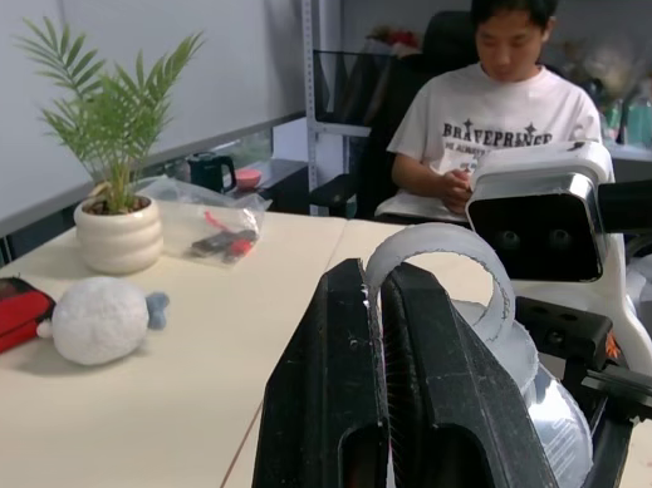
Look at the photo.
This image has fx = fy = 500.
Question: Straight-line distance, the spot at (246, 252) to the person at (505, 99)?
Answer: 0.731 m.

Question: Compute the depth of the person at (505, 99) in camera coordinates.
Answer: 1.070 m.

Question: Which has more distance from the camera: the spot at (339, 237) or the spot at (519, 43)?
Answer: The spot at (519, 43).

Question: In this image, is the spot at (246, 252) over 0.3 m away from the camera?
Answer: Yes.

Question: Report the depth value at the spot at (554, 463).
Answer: 0.116 m.

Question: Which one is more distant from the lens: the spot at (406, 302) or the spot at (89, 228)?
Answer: The spot at (89, 228).

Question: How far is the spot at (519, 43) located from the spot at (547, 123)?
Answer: 0.182 m.

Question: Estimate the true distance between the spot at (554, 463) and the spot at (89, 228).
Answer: 0.539 m.

